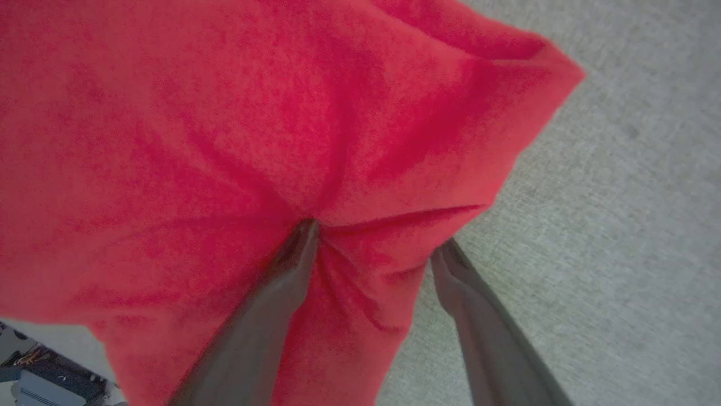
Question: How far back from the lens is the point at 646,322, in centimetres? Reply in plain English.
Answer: The camera is 9.6 centimeters from the point at 646,322.

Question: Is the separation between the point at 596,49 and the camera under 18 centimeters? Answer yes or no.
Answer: yes

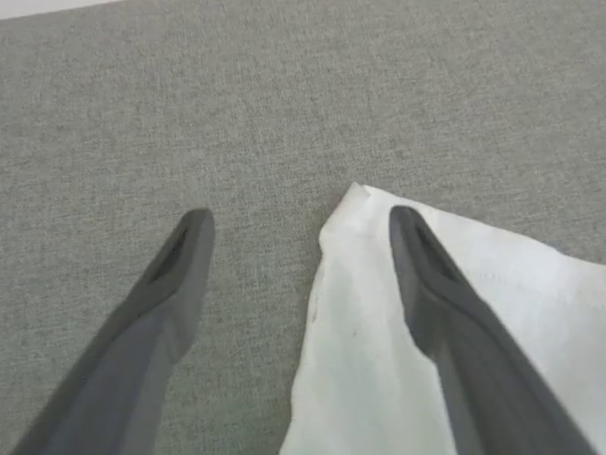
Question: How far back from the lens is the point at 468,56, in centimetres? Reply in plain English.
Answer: The camera is 18.0 centimeters from the point at 468,56.

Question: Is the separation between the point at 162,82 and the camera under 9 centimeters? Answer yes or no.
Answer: no

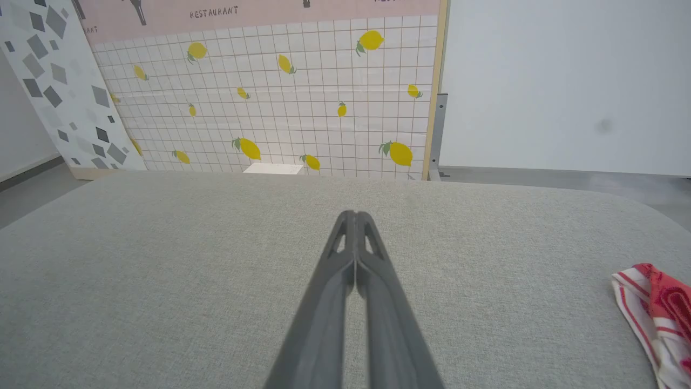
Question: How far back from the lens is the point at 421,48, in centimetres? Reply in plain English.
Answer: The camera is 77.4 centimeters from the point at 421,48.

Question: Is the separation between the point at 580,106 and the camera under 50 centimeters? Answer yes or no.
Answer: no

